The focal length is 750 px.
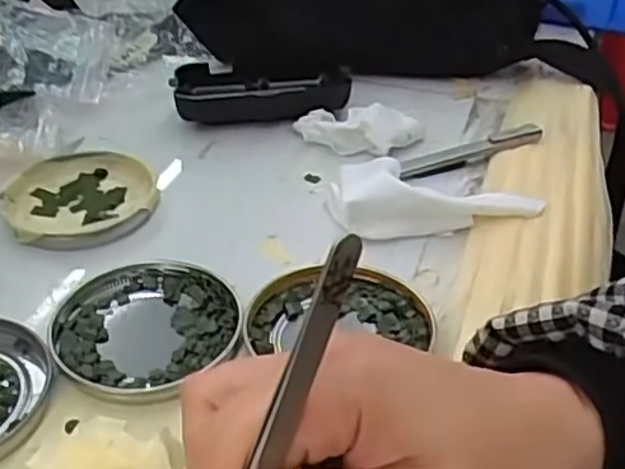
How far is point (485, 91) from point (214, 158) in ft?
0.668

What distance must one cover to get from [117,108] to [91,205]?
0.362ft

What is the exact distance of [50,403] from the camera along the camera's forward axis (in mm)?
289

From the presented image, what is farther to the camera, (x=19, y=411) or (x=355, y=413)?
(x=19, y=411)

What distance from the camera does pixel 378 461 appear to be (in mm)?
199

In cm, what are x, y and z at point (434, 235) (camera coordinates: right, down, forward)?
(6.2, 0.0, 38.2)

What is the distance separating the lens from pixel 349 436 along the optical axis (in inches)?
7.76

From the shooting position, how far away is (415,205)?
0.372m

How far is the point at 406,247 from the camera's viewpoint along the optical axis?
37.8cm

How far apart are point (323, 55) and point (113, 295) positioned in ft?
0.872

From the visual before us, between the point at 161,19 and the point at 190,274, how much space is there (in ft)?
0.943

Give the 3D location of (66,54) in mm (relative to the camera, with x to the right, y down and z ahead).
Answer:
(-167, -122, 504)

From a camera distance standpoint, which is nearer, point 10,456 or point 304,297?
point 10,456

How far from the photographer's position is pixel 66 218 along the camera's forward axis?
0.391 m

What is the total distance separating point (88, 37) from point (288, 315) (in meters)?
0.297

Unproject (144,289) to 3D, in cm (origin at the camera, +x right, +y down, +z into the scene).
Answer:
(-7.8, 2.6, 34.4)

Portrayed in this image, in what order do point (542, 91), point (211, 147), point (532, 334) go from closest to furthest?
point (532, 334) → point (211, 147) → point (542, 91)

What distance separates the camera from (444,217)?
37.7 centimetres

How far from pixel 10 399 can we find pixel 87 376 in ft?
0.097

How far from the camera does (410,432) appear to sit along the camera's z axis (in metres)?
0.195

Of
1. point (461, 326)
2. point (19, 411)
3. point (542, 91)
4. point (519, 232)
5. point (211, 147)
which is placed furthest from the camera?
point (542, 91)

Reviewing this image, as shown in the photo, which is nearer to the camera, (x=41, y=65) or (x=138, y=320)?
(x=138, y=320)

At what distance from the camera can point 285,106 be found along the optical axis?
490 millimetres
